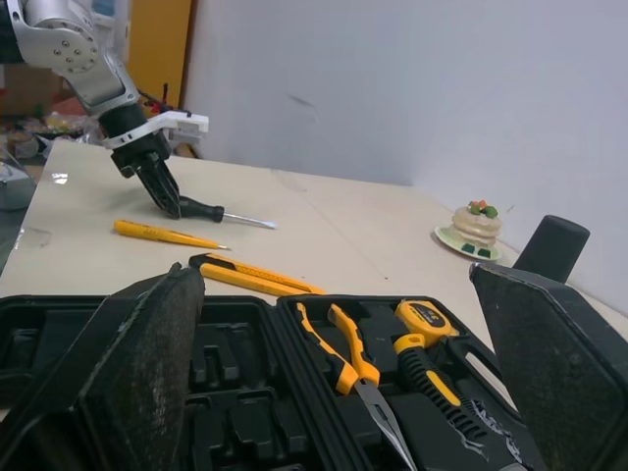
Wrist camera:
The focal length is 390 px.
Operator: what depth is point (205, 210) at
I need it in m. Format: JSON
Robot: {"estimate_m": 0.491}
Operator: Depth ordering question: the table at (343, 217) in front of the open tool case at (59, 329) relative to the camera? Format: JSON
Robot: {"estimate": false}
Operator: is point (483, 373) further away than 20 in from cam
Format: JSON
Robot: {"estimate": false}
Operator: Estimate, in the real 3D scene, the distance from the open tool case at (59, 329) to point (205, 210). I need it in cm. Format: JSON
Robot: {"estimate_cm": 25.4}
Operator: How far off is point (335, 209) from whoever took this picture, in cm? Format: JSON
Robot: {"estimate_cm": 68.8}
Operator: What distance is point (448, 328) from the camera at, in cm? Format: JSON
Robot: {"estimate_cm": 37.1}
